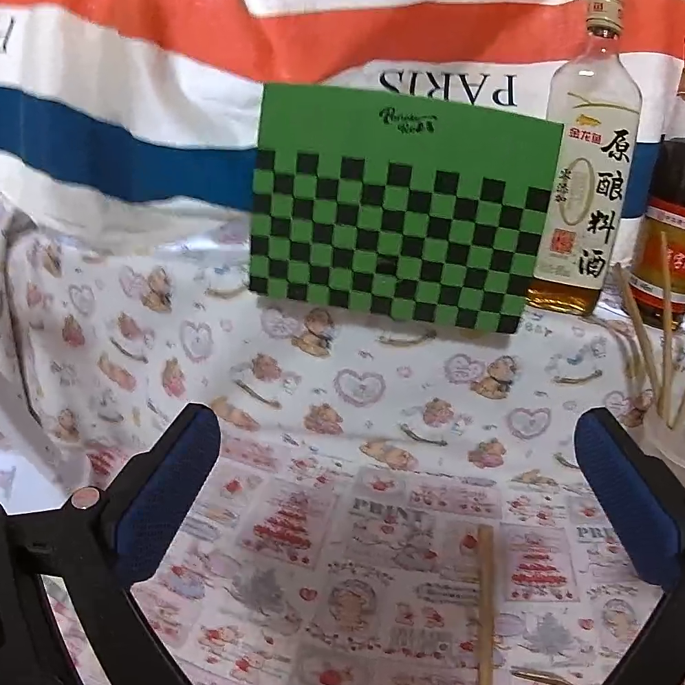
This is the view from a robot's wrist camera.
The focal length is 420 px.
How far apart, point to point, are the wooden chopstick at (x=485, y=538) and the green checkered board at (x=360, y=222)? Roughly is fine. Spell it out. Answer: twenty-four centimetres
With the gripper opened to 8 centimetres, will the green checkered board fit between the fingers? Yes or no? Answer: no
